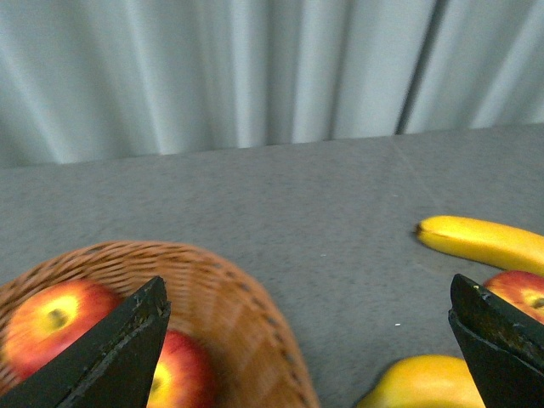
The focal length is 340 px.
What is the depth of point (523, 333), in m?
0.07
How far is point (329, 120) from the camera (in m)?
0.51
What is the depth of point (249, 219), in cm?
38.8
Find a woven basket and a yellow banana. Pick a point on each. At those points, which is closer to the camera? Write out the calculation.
Woven basket: pixel (222, 306), depth ≈ 25.5 cm
Yellow banana: pixel (499, 246), depth ≈ 32.6 cm
Comparison: 25.5 < 32.6
Answer: woven basket
